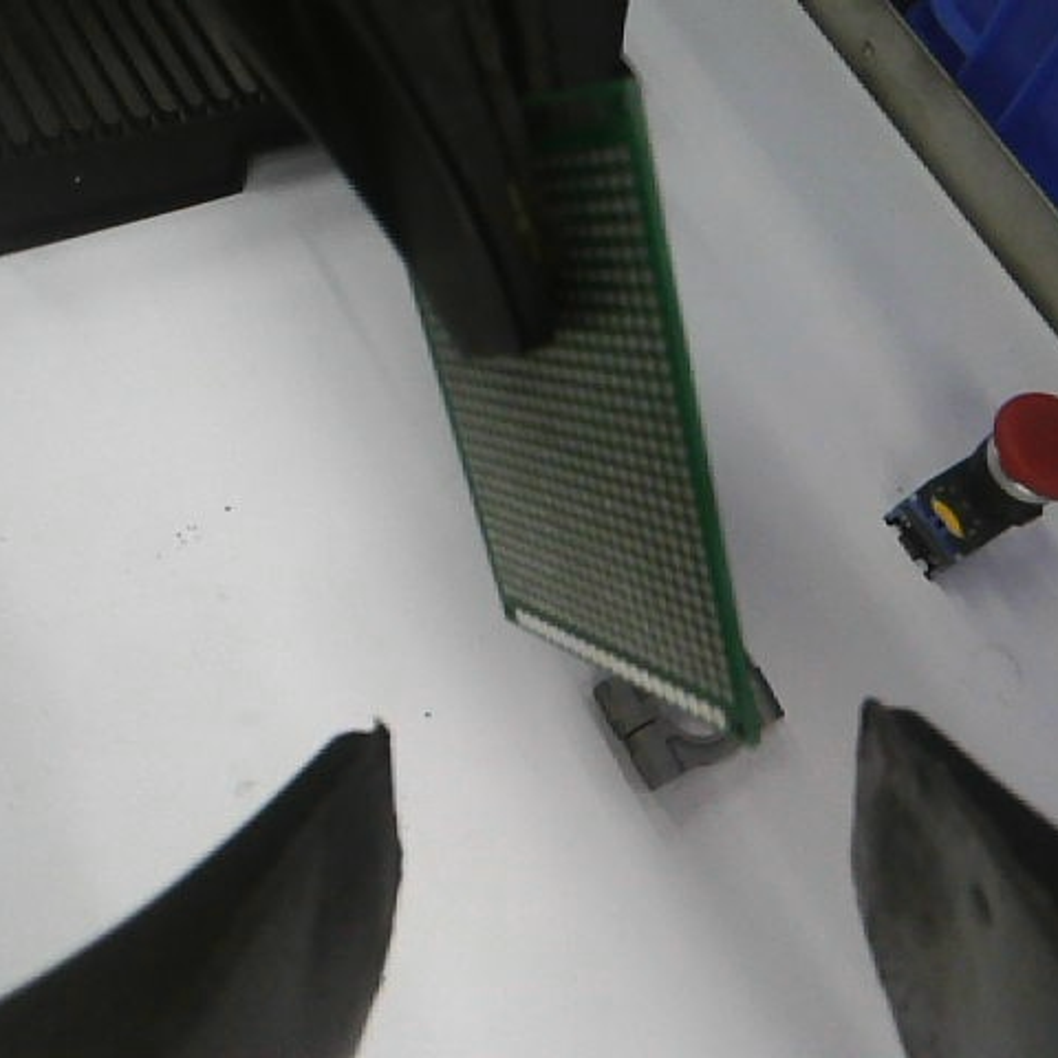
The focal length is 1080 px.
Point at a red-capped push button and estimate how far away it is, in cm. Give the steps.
Location: (1045, 439)
Opposite edges: (1049, 395), (1049, 499)
Size in the image = 499 − 395 = 104 px
Actual size ≈ 3.5 cm
Depth = focal length × actual size ÷ size in the image = 1080 × 3.5 ÷ 104 = 36.3 cm
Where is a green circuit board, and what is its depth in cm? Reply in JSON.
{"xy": [580, 441], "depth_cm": 14.3}
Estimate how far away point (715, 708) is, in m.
0.147
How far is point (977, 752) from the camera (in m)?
0.383
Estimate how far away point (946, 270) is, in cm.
47.6
